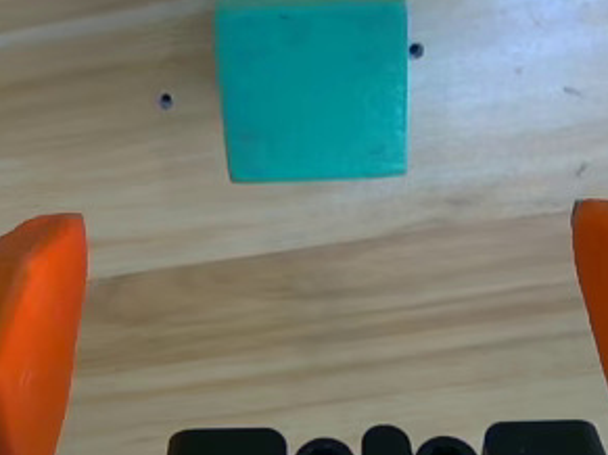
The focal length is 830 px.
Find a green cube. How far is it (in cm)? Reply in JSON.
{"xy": [312, 34], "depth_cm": 17.0}
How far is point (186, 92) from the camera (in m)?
0.220
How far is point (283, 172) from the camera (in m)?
0.185
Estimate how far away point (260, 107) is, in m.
0.177
